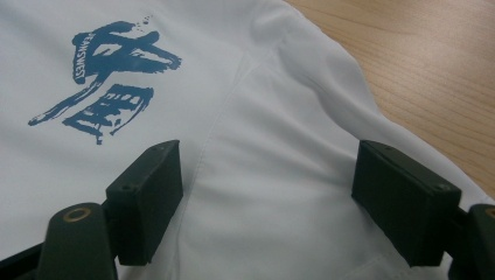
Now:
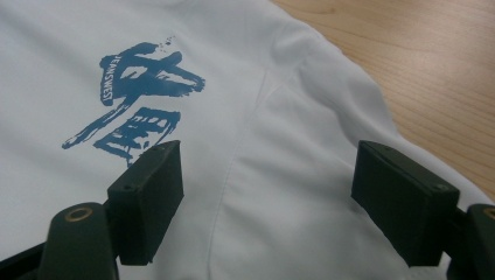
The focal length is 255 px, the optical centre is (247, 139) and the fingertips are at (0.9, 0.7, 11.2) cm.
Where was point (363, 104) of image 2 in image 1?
[344, 81]
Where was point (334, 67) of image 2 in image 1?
[313, 44]
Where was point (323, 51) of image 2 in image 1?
[303, 28]
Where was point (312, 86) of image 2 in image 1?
[291, 65]
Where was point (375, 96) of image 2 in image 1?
[355, 72]
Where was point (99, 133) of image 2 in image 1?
[70, 111]
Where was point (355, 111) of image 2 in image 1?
[336, 89]
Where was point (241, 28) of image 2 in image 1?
[220, 8]
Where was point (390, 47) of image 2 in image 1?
[372, 29]
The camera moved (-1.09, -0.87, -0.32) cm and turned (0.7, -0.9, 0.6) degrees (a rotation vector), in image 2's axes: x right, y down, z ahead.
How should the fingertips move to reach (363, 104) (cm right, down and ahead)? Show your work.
Match in image 1: (344, 81)
Lens distortion: small
Without the rotation = (344, 81) rotated by (-0.7, 0.9, -0.6) degrees = (348, 83)
Disparity in y = 83 − 104 = -21 px
Pixels from centre = 83 − 139 = -56 px
Depth = (focal length × move down − pixels from centre × move ahead) ÷ disparity = (255 × (-0.87) − (-56) × (-0.32)) ÷ (-21) = (-221.85 − 17.92) ÷ (-21) = -239.77 ÷ (-21) = 11.4 cm
Right of the camera = (x − centre x) × depth ÷ focal length = (363 − 247) × 11.4 ÷ 255 = 5.2 cm
Down from the camera = (y − centre y) × depth ÷ focal length = (104 − 139) × 11.4 ÷ 255 = -1.6 cm
From the fingertips = (right, down, depth) − fingertips = (5.2, -1.6, 11.4) − (0.9, 0.7, 11.2) = (4.3, -2.3, 0.2) cm
Would the fingertips close on that exact spot? no
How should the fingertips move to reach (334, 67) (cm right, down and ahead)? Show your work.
Match in image 1: (313, 44)
Lens distortion: small
Without the rotation = (313, 44) rotated by (-0.7, 0.9, -0.6) degrees = (316, 46)
Disparity in y = 46 − 67 = -21 px
Pixels from centre = 46 − 139 = -93 px
Depth = (focal length × move down − pixels from centre × move ahead) ÷ disparity = (255 × (-0.87) − (-93) × (-0.32)) ÷ (-21) = (-221.85 − 29.76) ÷ (-21) = -251.61 ÷ (-21) = 12.0 cm
Right of the camera = (x − centre x) × depth ÷ focal length = (334 − 247) × 12.0 ÷ 255 = 4.1 cm
Down from the camera = (y − centre y) × depth ÷ focal length = (67 − 139) × 12.0 ÷ 255 = -3.4 cm
From the fingertips = (right, down, depth) − fingertips = (4.1, -3.4, 12.0) − (0.9, 0.7, 11.2) = (3.2, -4.1, 0.8) cm
Would the fingertips close on that exact spot? no
